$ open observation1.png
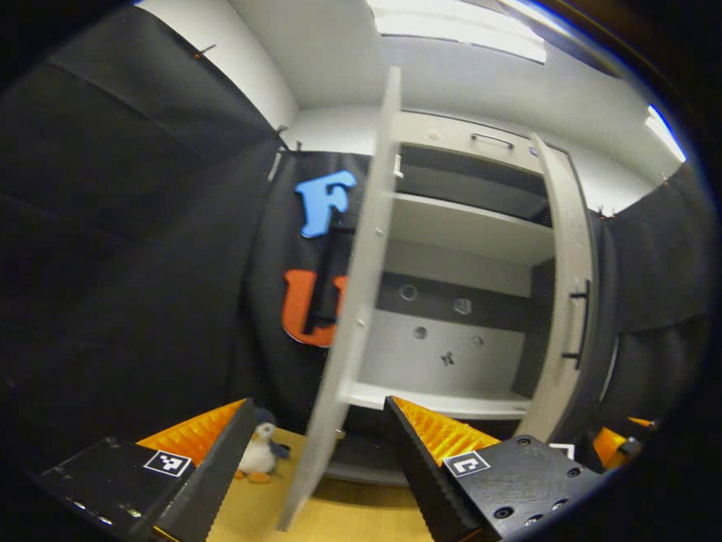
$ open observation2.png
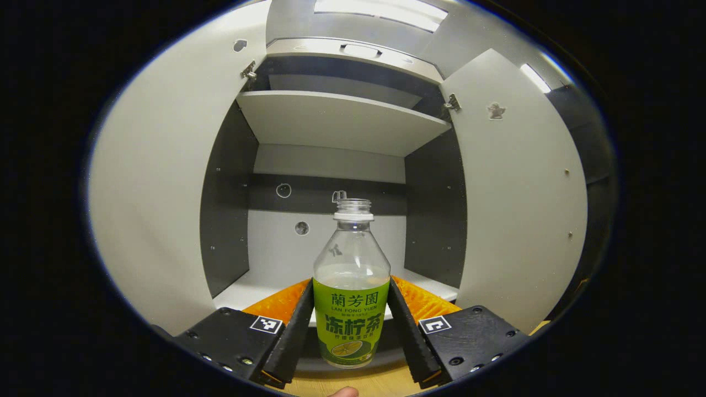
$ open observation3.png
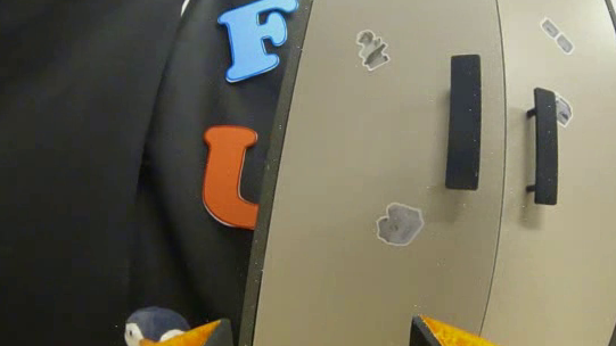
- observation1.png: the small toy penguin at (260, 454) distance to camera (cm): 40.6
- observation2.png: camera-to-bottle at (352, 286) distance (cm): 9.8
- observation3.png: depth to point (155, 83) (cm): 99.6
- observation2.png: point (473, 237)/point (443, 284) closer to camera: point (473, 237)
